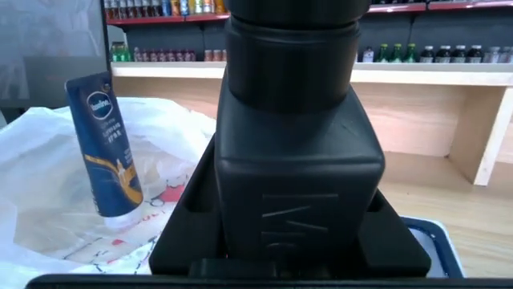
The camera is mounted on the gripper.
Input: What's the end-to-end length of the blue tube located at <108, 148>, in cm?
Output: 17.1 cm.
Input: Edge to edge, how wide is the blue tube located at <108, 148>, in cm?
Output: 6.0 cm.
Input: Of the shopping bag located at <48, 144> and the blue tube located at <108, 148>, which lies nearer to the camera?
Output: The blue tube.
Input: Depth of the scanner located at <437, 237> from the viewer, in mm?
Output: 231 mm.
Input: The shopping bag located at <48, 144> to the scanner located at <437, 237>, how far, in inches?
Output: 18.4 in.
